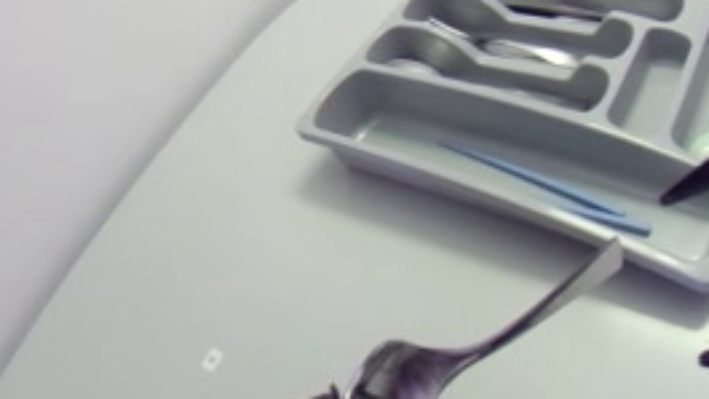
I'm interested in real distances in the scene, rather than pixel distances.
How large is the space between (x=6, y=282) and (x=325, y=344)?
0.387m

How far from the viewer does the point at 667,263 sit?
34.0 centimetres

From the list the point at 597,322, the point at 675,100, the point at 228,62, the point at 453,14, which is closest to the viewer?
the point at 597,322

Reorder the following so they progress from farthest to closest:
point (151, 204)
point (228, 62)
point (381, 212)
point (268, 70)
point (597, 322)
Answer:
point (228, 62) → point (268, 70) → point (151, 204) → point (381, 212) → point (597, 322)

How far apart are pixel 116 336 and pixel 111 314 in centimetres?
3.0

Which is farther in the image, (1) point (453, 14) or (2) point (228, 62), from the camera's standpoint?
(2) point (228, 62)

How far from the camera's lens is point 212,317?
0.506 metres

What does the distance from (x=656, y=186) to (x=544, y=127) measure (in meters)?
0.097

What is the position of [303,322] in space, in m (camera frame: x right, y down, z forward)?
(-0.040, 0.096, 0.466)

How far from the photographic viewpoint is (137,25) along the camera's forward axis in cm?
65.7

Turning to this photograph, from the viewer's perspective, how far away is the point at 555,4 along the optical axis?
571 millimetres

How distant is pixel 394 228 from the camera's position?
0.488m

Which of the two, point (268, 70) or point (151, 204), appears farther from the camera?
point (268, 70)

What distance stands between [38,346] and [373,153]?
418mm

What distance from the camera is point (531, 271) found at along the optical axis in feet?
1.361

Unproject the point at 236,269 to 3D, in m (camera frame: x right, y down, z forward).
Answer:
(-0.105, 0.061, 0.530)

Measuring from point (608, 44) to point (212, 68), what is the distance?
1.591 ft

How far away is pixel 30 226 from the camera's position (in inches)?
23.62

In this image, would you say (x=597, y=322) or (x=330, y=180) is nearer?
(x=597, y=322)

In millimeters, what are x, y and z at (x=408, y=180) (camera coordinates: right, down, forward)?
(44, -16, 496)

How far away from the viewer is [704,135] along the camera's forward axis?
416 mm

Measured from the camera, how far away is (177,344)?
504 mm

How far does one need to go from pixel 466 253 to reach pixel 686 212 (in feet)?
0.550
